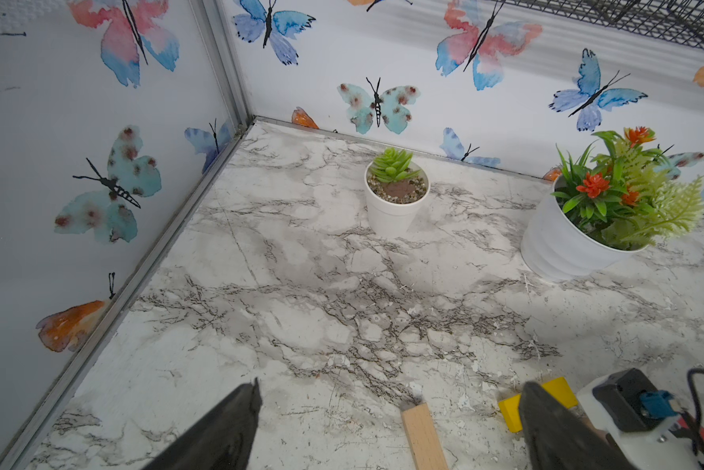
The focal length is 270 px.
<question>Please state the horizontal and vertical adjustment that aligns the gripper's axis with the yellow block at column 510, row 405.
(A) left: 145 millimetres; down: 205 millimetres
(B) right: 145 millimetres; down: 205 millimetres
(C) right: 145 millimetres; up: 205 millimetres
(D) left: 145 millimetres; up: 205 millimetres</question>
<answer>(B)</answer>
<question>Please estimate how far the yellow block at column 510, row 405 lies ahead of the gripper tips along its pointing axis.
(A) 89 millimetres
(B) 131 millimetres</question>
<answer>(B)</answer>
